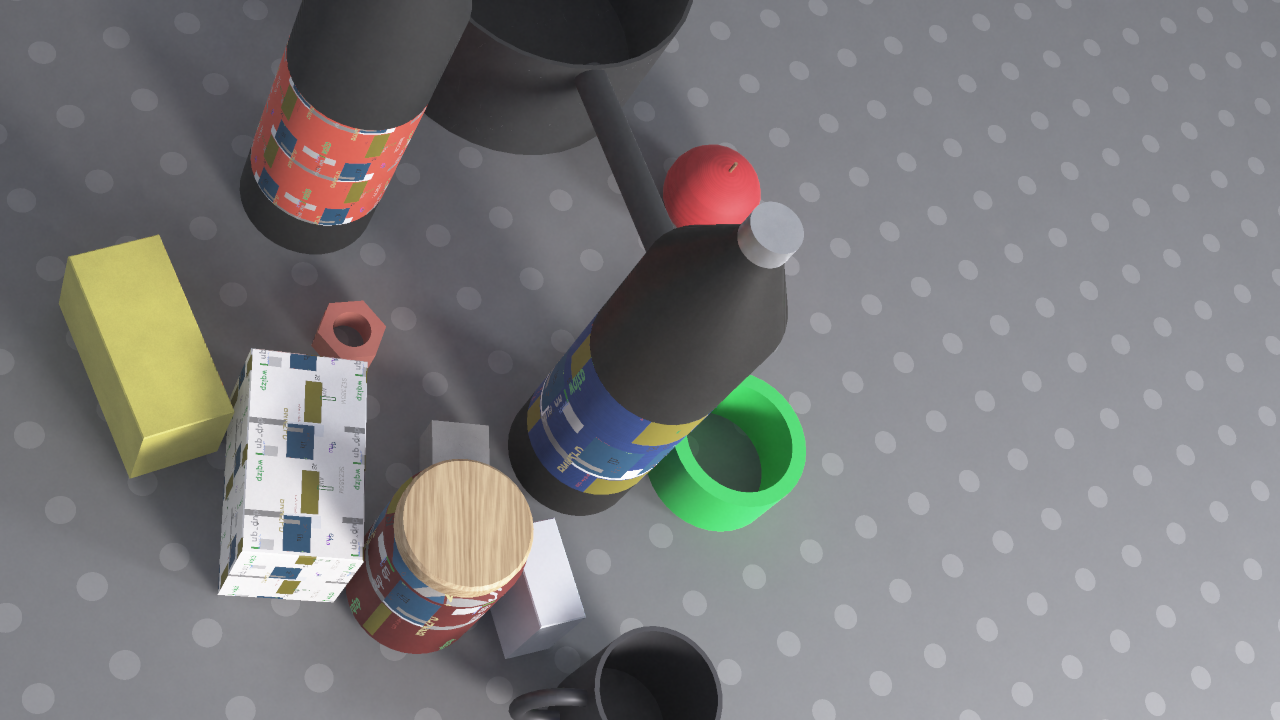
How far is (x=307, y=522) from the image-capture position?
96.7 centimetres

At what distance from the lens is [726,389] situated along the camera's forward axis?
95.8 cm

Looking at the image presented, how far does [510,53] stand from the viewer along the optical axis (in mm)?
1115

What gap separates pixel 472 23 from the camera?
3.633ft

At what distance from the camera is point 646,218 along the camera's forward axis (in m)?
1.071

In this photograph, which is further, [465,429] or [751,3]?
[751,3]

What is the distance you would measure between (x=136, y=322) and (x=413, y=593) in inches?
8.89

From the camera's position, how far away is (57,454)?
1.012 m

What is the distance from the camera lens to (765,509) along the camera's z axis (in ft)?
3.722

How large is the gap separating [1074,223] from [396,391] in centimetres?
59.2

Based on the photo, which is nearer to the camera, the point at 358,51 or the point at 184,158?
the point at 358,51

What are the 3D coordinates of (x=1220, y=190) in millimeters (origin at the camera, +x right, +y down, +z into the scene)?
(492, -144, 1472)

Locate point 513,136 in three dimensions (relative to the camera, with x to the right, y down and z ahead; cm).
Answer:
(-8.7, -15.4, 119.7)

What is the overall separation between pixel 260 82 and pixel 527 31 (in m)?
0.205

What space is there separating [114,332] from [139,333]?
0.014 m

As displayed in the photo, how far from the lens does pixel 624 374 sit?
963 mm

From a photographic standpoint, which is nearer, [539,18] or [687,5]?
[687,5]
